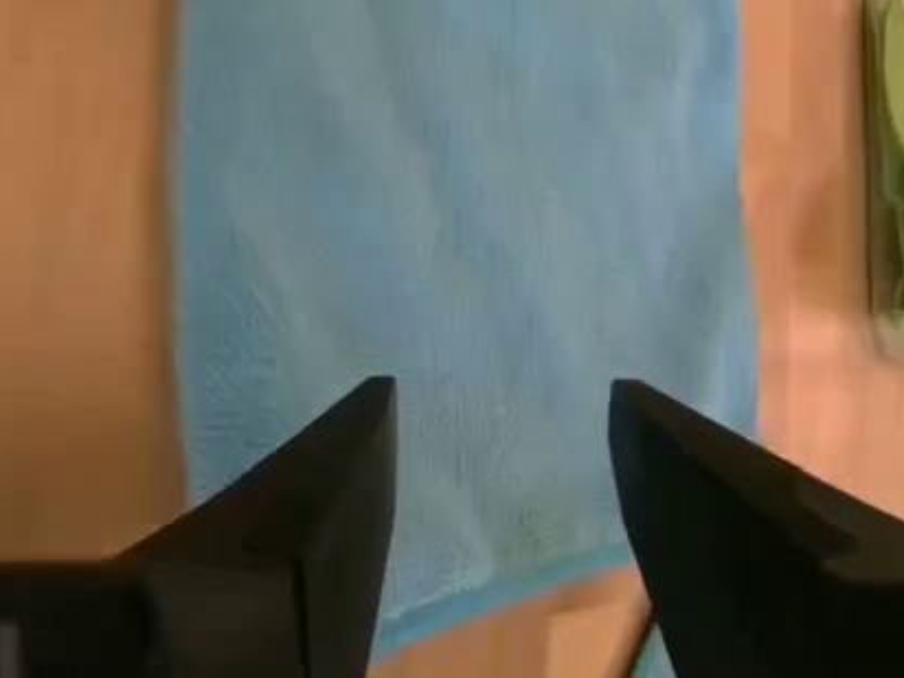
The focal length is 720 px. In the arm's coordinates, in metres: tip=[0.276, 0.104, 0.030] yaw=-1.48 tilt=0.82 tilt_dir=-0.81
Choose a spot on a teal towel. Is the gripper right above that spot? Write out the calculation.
Teal towel: at (459, 224)
Where the gripper would land: (349, 399)
Offset right in the picture ≈ 0.029 m
Offset up in the picture ≈ 0.040 m
Picture right, in the arm's axes = (cos(yaw), sin(yaw)) = (cos(-1.48), sin(-1.48)) = (0.091, -0.996)
Picture up, in the arm's axes = (-sin(yaw), cos(yaw)) = (0.996, 0.091)
Move = offset right × picture right + offset up × picture up = 0.029 × (0.091, -0.996) + 0.040 × (0.996, 0.091) = (0.042, -0.025) m
Goal = tip + move = (0.276, 0.104) + (0.042, -0.025) = (0.318, 0.079) m
Distance to move = √(0.042² + (-0.025)²) = 0.049 m
Lined up (within 0.02 m)? 0.049 ≥ 0.02, so no
